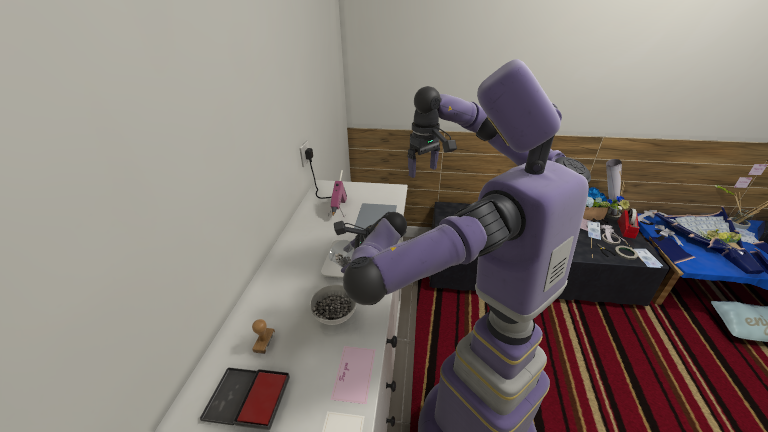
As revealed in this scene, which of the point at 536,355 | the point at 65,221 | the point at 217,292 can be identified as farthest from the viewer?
the point at 536,355

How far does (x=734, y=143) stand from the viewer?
183.3cm

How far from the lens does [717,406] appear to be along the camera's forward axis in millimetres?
1434

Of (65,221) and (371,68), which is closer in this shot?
(65,221)

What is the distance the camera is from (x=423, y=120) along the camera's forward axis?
791mm

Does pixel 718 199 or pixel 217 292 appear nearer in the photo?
pixel 217 292

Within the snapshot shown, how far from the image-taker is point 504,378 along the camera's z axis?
895mm

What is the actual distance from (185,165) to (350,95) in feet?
4.698

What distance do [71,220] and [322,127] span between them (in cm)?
119.5

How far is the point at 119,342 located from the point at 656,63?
2361 mm

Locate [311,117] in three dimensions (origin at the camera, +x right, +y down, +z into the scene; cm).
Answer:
(-30.9, -42.0, 141.1)

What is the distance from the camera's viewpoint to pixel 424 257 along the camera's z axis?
575 millimetres

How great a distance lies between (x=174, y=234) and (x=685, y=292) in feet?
8.590

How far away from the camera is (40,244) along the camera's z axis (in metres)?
0.428

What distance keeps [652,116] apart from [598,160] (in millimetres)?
330

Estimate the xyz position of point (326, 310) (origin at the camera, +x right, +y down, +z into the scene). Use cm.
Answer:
(-14.8, 24.4, 85.4)

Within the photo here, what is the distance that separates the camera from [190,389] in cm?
70.5

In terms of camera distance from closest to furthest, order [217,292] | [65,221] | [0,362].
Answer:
[0,362] < [65,221] < [217,292]

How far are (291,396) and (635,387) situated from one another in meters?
1.616

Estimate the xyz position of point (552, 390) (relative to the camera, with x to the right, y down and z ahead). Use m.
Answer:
(0.761, 0.788, 1.496)

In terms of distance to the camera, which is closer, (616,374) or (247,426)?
(247,426)

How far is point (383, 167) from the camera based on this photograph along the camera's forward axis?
2180mm

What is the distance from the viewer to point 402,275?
568 millimetres
